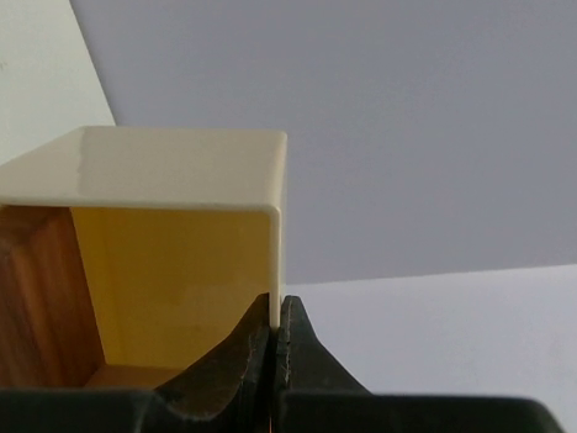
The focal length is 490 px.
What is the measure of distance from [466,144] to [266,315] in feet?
1.704

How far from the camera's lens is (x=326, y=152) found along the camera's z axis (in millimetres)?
586

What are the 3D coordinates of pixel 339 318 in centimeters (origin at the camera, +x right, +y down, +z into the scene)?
(8.5, 17.1, 80.1)

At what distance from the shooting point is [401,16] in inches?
17.76

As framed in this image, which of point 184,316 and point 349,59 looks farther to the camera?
point 349,59

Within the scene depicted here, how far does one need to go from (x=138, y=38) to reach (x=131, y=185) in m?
0.388

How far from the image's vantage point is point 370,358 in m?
0.761

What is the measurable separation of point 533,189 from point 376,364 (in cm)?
34.8

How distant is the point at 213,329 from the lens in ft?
0.648

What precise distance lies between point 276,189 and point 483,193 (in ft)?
1.947

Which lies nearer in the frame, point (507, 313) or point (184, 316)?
point (184, 316)

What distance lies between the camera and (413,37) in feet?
1.538

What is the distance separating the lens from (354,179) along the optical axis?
625 millimetres

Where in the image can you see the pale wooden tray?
(181, 167)

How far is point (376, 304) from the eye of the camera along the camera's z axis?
817 millimetres

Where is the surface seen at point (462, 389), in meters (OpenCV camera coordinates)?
(0.269, 0.266, 0.726)

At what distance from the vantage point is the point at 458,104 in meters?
0.531

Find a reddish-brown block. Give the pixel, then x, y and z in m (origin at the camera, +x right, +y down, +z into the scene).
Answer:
[21,302], at (-0.068, 0.022, 0.123)

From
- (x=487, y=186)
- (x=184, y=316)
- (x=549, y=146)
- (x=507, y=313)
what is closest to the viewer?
(x=184, y=316)
